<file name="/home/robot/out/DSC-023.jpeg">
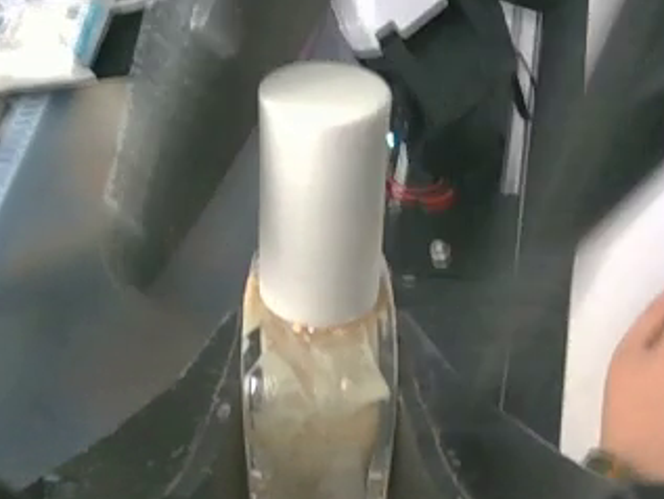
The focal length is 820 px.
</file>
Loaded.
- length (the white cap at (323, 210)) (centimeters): 3.4
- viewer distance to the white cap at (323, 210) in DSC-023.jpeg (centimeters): 9.9
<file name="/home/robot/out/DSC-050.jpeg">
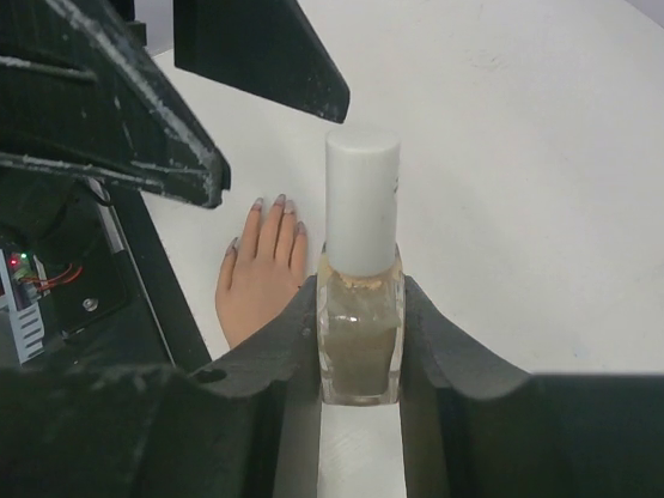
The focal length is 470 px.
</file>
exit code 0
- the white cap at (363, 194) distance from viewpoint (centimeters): 10.0
